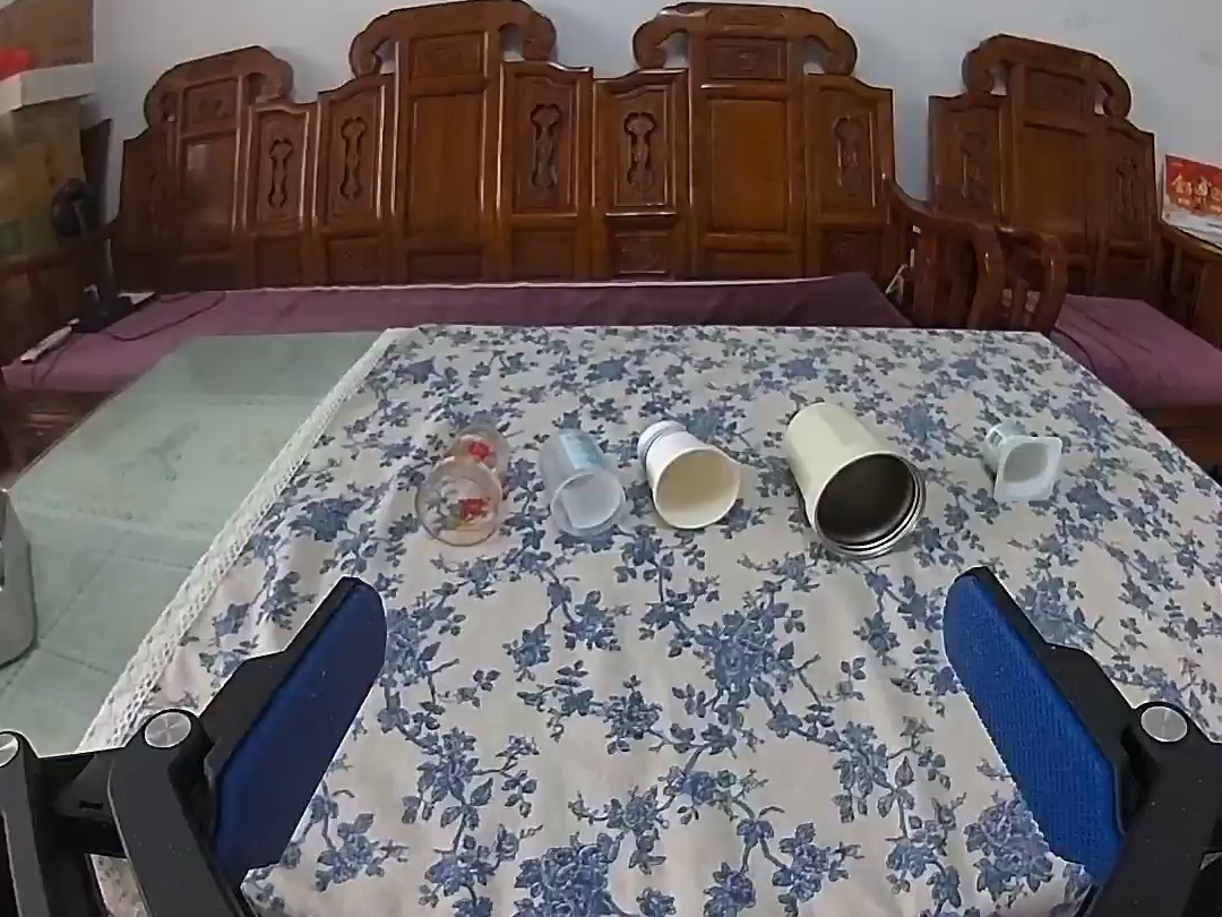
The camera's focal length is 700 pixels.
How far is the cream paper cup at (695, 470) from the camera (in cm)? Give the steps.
Real span ≈ 7.0 cm
Opposite edges: (648, 485), (732, 459)
Span in the image = √((732 − 648)² + (485 − 459)²) = 88 px
Distance from the camera = focal length × real span / span in the image = 700 × 7.0 / 88 = 55.7 cm
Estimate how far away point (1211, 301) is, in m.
1.29
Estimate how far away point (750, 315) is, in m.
1.34
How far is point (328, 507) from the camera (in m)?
0.55
